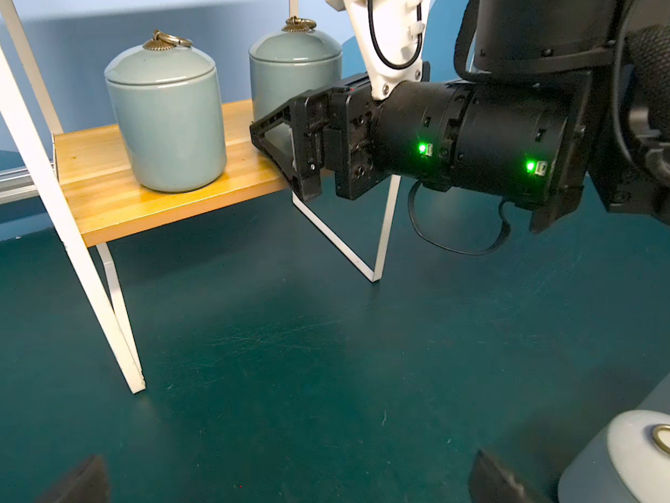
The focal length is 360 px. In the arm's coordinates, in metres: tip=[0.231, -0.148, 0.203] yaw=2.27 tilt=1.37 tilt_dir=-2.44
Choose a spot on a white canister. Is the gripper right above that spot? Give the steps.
White canister: pixel (640, 498)
Going straight down, the gripper lands: below the picture
Error right in the picture ≈ 0.186 m
Error up in the picture ≈ 0.032 m
Picture right, in the arm's axes = (cos(yaw), sin(yaw)) = (cos(2.27), sin(2.27)) = (-0.644, 0.765)
Picture up, in the arm's axes = (-sin(yaw), cos(yaw)) = (-0.765, -0.644)
Move = error right * picture right + error up * picture up = 0.186 * (-0.644, 0.765) + 0.032 * (-0.765, -0.644) = (-0.144, 0.122) m
Target = tip + move = (0.231, -0.148) + (-0.144, 0.122) = (0.087, -0.026) m
Distance to move = sqrt((-0.144)^2 + 0.122^2) = 0.189 m
Lined up (within 0.02 m)? 0.189 >= 0.02, so no
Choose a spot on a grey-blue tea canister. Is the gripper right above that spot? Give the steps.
Grey-blue tea canister: pixel (161, 78)
Going straight down, the gripper lands: below the picture
Error right in the picture ≈ -0.077 m
Error up in the picture ≈ 0.196 m
Picture right, in the arm's axes = (cos(yaw), sin(yaw)) = (cos(2.27), sin(2.27)) = (-0.644, 0.765)
Picture up, in the arm's axes = (-sin(yaw), cos(yaw)) = (-0.765, -0.644)
Move = error right * picture right + error up * picture up = -0.077 * (-0.644, 0.765) + 0.196 * (-0.765, -0.644) = (-0.100, -0.185) m
Target = tip + move = (0.231, -0.148) + (-0.100, -0.185) = (0.131, -0.333) m
Distance to move = sqrt((-0.100)^2 + (-0.185)^2) = 0.210 m
Lined up (within 0.02 m)? 0.210 >= 0.02, so no
